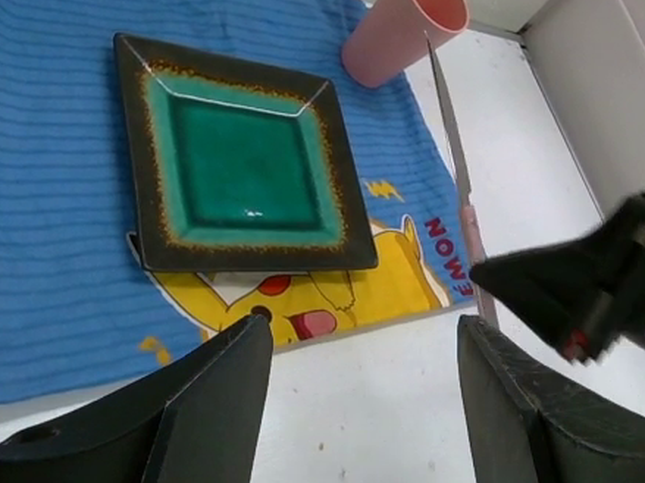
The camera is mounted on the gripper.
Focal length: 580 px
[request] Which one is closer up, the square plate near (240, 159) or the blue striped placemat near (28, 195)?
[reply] the blue striped placemat
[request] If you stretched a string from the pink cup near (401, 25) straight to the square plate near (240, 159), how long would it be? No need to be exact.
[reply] 0.21 m
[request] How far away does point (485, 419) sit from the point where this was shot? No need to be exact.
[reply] 0.11 m
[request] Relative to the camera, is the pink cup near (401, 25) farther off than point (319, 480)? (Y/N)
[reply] Y
